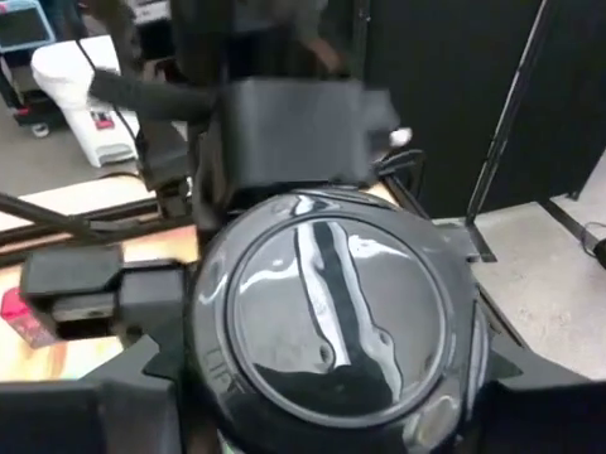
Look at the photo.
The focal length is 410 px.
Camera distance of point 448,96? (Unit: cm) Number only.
141.4
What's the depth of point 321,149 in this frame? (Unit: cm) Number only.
13.0
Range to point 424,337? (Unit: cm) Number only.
6.2
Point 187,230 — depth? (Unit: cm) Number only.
67.8
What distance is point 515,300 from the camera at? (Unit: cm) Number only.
159.7
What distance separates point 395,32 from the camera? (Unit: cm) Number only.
122.2
